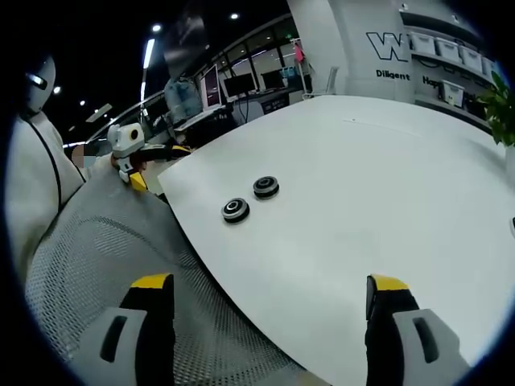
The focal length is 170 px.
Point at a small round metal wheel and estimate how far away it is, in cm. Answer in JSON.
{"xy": [236, 209], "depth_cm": 25.0}
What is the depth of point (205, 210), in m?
0.304
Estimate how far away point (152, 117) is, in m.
2.769
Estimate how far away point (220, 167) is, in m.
0.434
